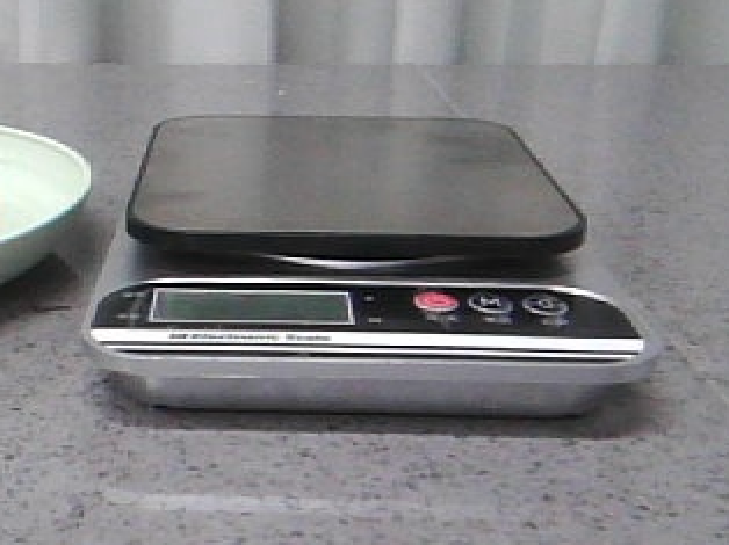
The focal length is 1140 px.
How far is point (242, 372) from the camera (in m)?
0.277
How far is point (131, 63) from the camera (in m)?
0.838
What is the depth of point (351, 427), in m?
0.292
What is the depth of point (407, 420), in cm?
29.0
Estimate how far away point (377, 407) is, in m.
0.288
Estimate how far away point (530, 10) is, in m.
0.804
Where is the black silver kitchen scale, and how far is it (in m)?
(340, 260), 0.324 m
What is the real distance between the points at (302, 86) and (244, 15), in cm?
11.0
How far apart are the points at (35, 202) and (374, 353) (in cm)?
20.0
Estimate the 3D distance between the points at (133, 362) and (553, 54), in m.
0.635
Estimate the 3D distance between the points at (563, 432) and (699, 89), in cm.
65.0
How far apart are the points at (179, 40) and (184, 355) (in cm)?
53.3
